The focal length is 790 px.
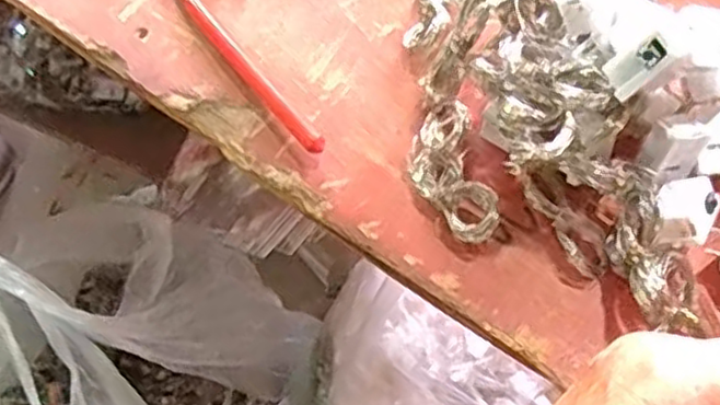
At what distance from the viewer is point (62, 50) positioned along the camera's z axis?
0.74m

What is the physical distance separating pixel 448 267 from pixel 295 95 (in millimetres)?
100

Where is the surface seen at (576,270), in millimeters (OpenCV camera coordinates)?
(80, 26, 287)

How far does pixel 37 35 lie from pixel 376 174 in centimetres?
51.1

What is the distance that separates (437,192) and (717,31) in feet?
0.36

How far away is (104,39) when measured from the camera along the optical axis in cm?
36.0

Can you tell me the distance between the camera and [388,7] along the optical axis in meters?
0.36

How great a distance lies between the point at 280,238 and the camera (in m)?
0.59

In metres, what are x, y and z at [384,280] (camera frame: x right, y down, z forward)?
(0.022, 0.068, 0.678)

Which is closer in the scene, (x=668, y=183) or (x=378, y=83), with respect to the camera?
(x=668, y=183)

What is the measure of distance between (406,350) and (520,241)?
41.8cm

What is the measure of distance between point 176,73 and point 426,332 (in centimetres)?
44.0

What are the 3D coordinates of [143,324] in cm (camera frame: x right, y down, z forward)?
(-15.2, 8.7, 56.1)

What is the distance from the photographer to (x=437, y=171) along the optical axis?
301 millimetres

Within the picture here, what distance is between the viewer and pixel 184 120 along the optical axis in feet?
1.12

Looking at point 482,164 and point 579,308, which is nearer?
point 579,308

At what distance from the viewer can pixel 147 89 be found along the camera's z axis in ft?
1.12

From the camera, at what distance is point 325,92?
0.34 metres

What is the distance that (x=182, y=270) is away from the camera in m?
0.72

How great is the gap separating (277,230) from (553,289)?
329 mm

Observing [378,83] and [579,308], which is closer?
[579,308]
